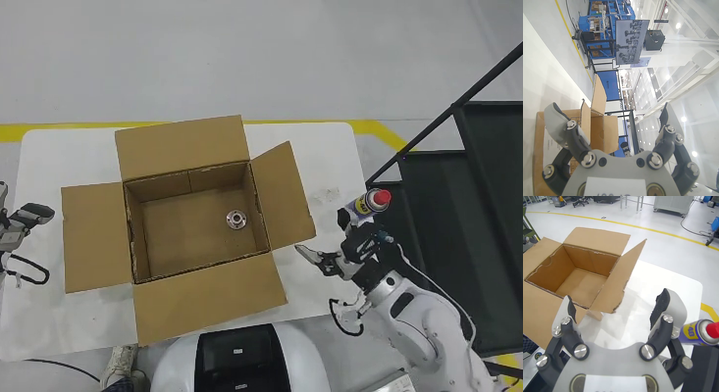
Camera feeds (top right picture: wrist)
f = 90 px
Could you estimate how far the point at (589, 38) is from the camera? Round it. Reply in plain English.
Close to 2.3 m.
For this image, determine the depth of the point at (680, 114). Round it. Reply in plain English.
Looks like 4.7 m.
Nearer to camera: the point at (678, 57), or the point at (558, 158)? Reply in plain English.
The point at (558, 158) is closest.
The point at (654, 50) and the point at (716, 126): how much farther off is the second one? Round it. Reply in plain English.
I'd say 0.6 m.
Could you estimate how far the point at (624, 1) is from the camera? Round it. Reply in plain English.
3.3 m from the camera.
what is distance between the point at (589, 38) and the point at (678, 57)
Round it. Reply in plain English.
3.3 m or so.
